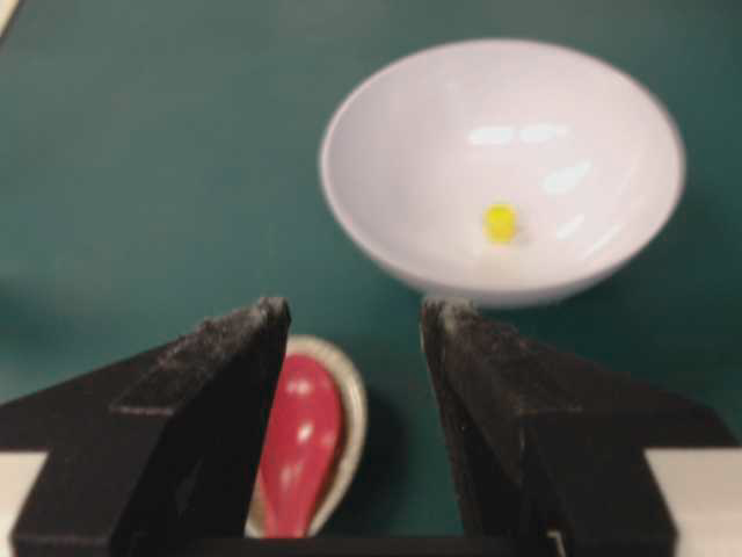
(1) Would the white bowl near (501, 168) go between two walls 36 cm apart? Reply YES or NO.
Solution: YES.
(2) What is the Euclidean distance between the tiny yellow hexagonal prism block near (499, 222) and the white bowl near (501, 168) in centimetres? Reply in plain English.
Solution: Close to 4.3 cm.
